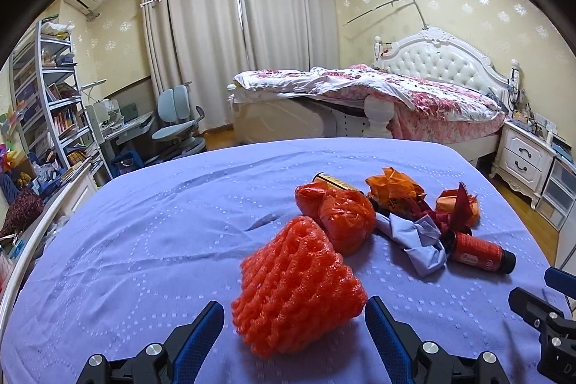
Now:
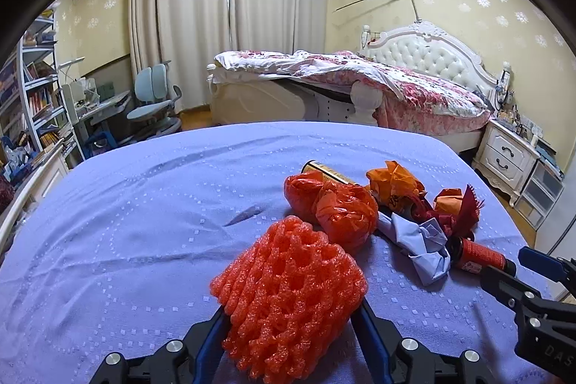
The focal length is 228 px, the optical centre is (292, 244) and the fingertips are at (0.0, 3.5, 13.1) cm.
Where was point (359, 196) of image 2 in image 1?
[354, 199]
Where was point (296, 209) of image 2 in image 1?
[305, 213]
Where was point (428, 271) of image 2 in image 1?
[422, 262]
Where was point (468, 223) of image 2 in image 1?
[462, 219]
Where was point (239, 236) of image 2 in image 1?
[258, 238]
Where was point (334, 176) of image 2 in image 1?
[338, 184]
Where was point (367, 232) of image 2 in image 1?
[363, 229]
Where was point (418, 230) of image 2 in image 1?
[412, 227]
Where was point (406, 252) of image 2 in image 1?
[402, 247]
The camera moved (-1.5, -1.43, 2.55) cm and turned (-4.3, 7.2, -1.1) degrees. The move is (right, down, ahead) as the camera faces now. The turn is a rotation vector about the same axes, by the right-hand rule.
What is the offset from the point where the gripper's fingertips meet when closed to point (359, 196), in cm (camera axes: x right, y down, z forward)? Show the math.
In image 1: (354, 199)
Lens distortion: small
Without the rotation = (354, 199) rotated by (4.3, -7.2, 1.1) degrees = (326, 183)
Shift in x = 326 - 359 = -33 px
Pixels from centre = 326 - 292 = 34 px
Depth = (focal length * move right - pixels from centre * move ahead) / shift = (228 * (-1.5) - 34 * 2.55) / (-33) = (-342 - 86.7) / (-33) = -428.7 / (-33) = 13.0 cm
Right of the camera ~ 4.0 cm
Down from the camera ~ -2.8 cm
Offset = (right, down, depth) - fingertips = (4.0, -2.8, 13.0) - (0.0, 3.5, 13.1) = (4.0, -6.3, -0.1) cm
If I closed now, would that point be between the fingertips? no
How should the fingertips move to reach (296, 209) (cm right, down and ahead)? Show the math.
In image 1: (305, 213)
Lens distortion: small
Without the rotation = (305, 213) rotated by (4.3, -7.2, 1.1) degrees = (277, 195)
Shift in x = 277 - 296 = -19 px
Pixels from centre = 277 - 292 = -15 px
Depth = (focal length * move right - pixels from centre * move ahead) / shift = (228 * (-1.5) - (-15) * 2.55) / (-19) = (-342 - (-38.25)) / (-19) = -303.75 / (-19) = 16.0 cm
Right of the camera = (x - centre x) * depth / focal length = (296 - 292) * 16.0 / 228 = 0.3 cm
Down from the camera = (y - centre y) * depth / focal length = (209 - 244) * 16.0 / 228 = -2.5 cm
Offset = (right, down, depth) - fingertips = (0.3, -2.5, 16.0) - (0.0, 3.5, 13.1) = (0.3, -6.0, 2.9) cm
If I closed now, would that point be between the fingertips? no
